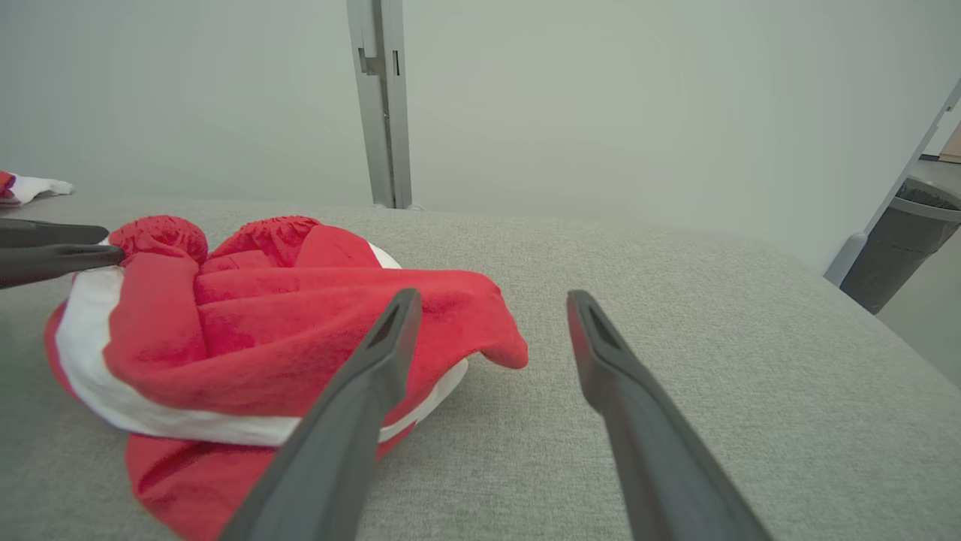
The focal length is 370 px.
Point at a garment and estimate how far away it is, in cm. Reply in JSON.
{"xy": [262, 322], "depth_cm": 15.9}
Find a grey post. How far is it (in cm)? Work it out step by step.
Pixel: (375, 108)
Opposite edges: (359, 105), (406, 102)
Span in pixels = √((406 - 359)² + (105 - 102)²) = 47 px
Actual span ≈ 8.0 cm
Depth = focal length × actual span / span in pixels = 370 × 8.0 / 47 = 63.0 cm
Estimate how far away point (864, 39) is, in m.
0.556
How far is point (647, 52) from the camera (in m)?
0.576
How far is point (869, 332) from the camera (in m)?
0.288
